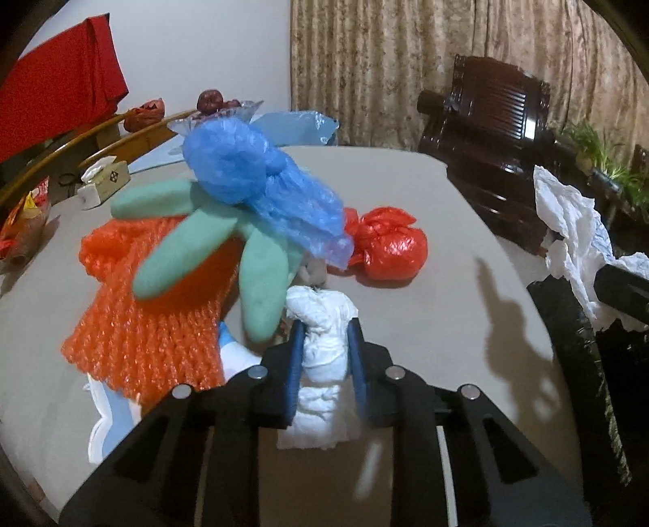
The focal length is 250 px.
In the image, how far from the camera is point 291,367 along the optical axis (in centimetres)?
8.3

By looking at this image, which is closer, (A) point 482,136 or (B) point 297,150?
(B) point 297,150

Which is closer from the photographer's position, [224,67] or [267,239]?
[267,239]

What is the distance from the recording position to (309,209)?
0.131 m

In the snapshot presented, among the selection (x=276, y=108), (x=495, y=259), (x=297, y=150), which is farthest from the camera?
(x=276, y=108)

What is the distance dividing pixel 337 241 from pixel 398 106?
2.112m

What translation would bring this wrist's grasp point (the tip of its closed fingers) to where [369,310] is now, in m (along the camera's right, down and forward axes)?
(0.029, -0.005, 0.033)

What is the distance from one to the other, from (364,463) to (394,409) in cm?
6.0

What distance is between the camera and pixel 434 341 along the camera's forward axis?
144 millimetres

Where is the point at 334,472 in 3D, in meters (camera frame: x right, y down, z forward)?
(0.004, 0.099, 0.089)

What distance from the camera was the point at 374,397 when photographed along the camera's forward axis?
0.070m

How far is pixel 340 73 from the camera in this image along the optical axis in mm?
1711

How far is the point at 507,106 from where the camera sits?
1.046 m

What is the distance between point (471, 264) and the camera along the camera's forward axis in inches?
7.68

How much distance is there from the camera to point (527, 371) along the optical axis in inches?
4.59

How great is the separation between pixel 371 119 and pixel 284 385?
226.3 centimetres

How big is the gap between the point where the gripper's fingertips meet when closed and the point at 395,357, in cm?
4.6

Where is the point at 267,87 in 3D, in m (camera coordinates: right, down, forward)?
(-0.537, -1.626, 1.805)

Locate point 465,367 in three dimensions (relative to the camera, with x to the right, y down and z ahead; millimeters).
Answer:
(85, 62, 127)

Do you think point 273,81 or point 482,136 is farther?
point 273,81

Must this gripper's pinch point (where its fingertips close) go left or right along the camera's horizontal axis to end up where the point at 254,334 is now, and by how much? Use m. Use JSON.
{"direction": "left", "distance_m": 0.032}

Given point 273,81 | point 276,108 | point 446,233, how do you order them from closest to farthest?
point 446,233 → point 273,81 → point 276,108

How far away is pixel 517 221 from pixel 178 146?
4.718 ft

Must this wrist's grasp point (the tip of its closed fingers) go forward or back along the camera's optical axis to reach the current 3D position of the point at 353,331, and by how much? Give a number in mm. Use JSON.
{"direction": "back", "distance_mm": 22}

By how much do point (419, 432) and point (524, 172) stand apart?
4.433 feet

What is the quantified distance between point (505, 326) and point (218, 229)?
0.648ft

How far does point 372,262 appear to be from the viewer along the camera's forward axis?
169 mm
